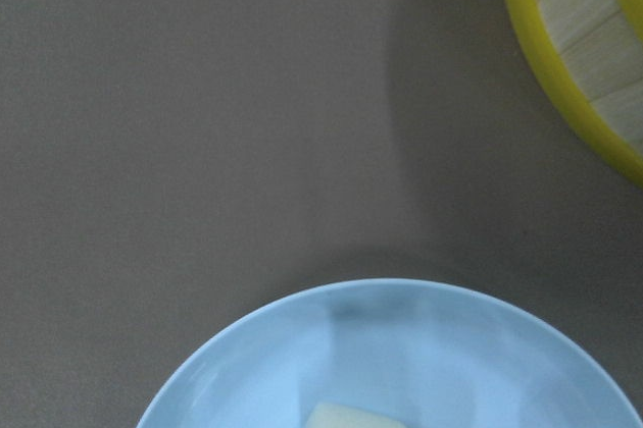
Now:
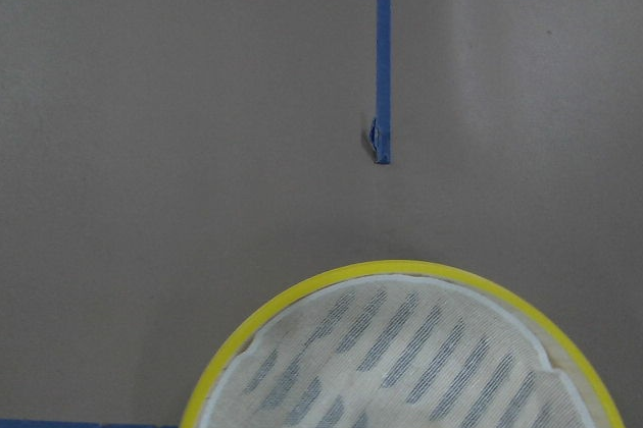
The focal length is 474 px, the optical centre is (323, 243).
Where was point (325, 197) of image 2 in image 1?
out of view
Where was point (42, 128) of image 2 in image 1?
out of view
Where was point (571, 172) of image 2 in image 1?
out of view
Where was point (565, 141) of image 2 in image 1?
out of view
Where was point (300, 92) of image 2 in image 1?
out of view
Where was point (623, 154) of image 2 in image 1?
out of view
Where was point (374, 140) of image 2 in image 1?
out of view
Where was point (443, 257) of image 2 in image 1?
out of view
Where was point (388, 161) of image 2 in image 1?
out of view
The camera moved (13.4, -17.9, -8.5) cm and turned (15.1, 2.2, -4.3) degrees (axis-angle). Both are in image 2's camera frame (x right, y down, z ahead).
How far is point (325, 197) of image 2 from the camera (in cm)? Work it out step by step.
Match in image 1: out of view, so can't triangulate
Depth by eye ~ 31.0 cm
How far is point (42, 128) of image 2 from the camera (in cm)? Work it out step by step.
Match in image 1: out of view, so can't triangulate
Depth by eye ~ 31.7 cm
